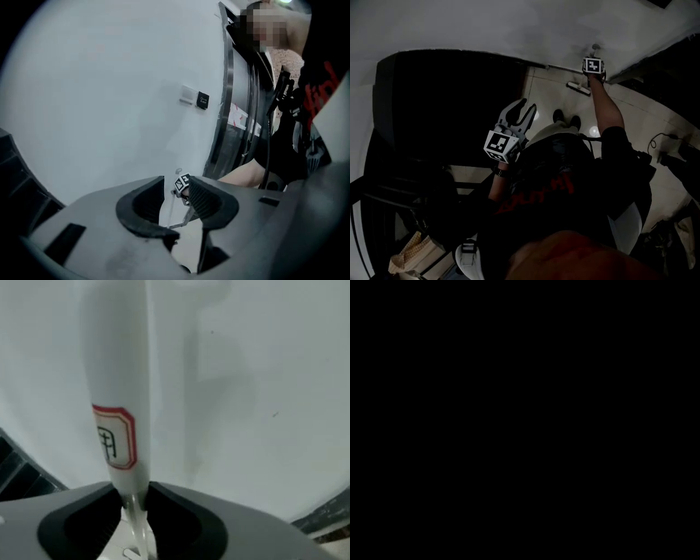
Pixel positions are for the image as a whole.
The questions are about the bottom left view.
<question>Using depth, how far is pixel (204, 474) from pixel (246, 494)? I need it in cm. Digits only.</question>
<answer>6.4</answer>
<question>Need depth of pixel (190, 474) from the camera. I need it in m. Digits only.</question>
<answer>0.138</answer>
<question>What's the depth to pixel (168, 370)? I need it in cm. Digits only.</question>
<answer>8.1</answer>
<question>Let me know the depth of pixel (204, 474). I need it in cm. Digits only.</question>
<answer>13.5</answer>
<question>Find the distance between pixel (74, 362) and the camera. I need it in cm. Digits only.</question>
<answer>8.7</answer>
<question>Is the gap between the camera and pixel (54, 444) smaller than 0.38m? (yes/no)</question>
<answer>Yes</answer>
